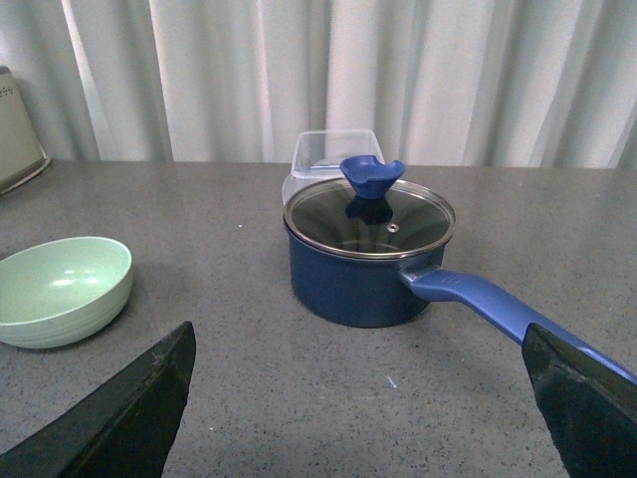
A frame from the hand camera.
Input: If this photo were cut into a left photo and a right photo, which one, left or right, would the green bowl at (65, 288) mostly fit into? Answer in JSON.
Output: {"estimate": "left"}
Input: If each half of the frame held a separate inventory, which half's inventory, right or left, would contain the long blue handle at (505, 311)? Answer in JSON.
Output: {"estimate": "right"}
